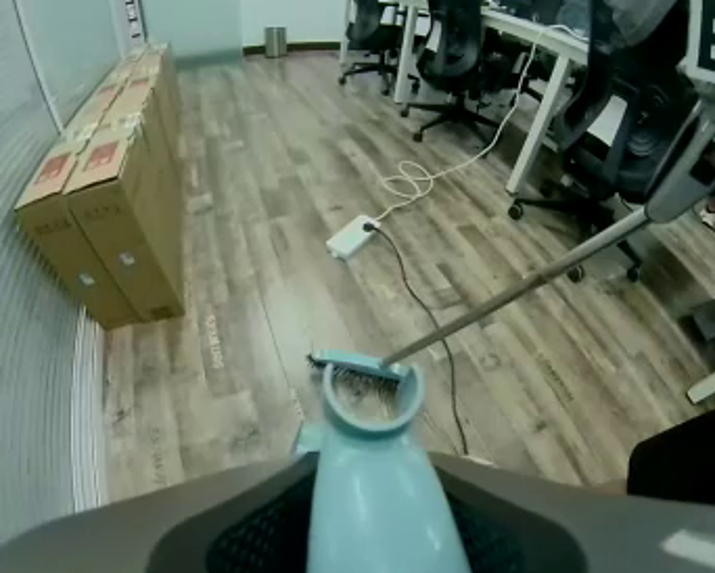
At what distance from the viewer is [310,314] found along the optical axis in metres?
0.902

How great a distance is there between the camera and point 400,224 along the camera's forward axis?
1210 millimetres

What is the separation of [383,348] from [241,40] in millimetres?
3398

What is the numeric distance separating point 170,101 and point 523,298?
6.215 ft

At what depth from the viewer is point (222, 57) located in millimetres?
2659

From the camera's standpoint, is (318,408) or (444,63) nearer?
(318,408)

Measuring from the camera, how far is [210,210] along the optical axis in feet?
3.868

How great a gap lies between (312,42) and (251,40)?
66.4 cm

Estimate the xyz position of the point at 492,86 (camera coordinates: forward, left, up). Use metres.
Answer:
(1.511, -0.740, 1.111)

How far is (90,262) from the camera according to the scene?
0.618m

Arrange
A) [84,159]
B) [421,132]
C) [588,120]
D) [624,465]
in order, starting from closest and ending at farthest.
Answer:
[84,159] → [624,465] → [588,120] → [421,132]

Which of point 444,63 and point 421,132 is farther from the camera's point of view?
point 421,132

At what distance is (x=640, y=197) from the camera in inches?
34.32

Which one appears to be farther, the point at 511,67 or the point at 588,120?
the point at 511,67

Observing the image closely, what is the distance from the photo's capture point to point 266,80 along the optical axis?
7.683 ft

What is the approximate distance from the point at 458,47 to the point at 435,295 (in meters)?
1.361

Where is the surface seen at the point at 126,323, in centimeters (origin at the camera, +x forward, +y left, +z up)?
(80.0, 67.5, -10.3)

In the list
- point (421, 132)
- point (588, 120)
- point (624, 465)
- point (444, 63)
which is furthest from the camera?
point (421, 132)

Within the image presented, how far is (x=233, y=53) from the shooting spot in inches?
104.86

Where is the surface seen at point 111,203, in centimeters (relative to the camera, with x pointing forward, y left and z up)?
(54.8, 50.5, 17.4)

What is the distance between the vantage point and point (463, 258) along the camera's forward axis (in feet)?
3.681

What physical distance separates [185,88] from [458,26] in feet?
7.084

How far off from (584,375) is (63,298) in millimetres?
1525
